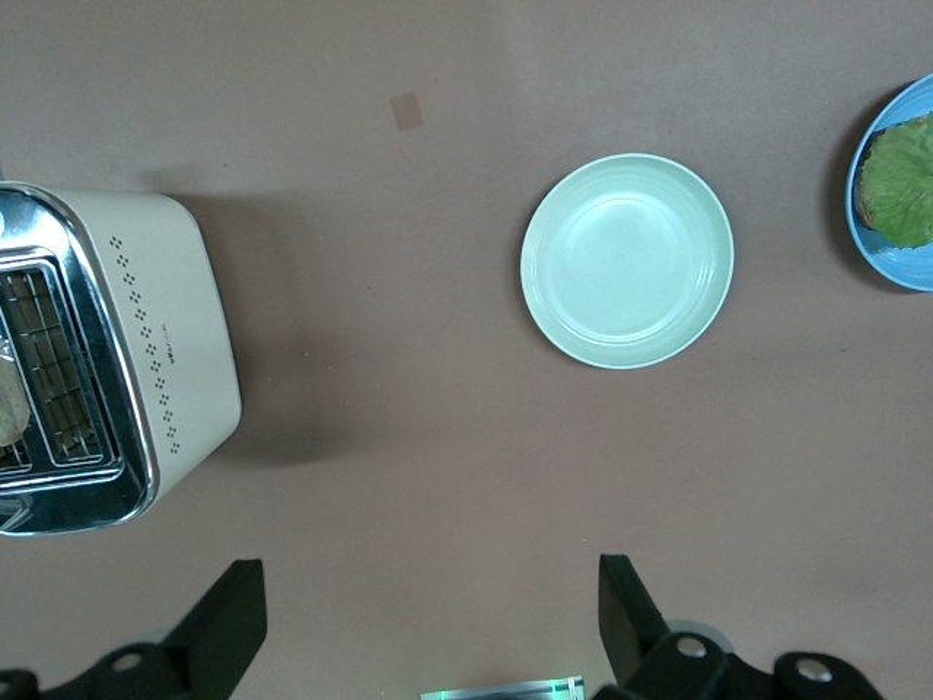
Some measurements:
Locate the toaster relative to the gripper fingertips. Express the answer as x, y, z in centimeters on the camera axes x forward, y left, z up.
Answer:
21.9, 23.4, 7.4
